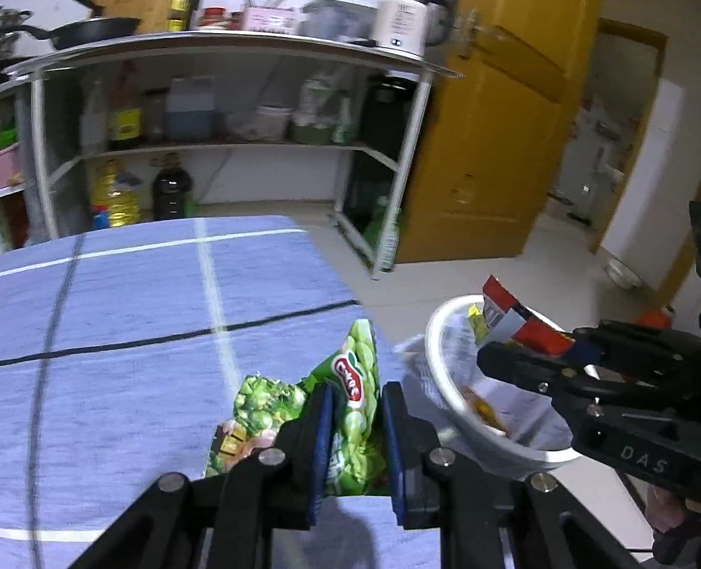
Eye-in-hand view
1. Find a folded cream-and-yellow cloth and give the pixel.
no folded cream-and-yellow cloth in view
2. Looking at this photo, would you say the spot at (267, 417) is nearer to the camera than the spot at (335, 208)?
yep
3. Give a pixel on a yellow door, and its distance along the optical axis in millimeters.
(501, 96), 968 mm
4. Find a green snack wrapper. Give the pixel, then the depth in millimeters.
(354, 372), 107 mm
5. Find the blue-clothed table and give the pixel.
(115, 340)
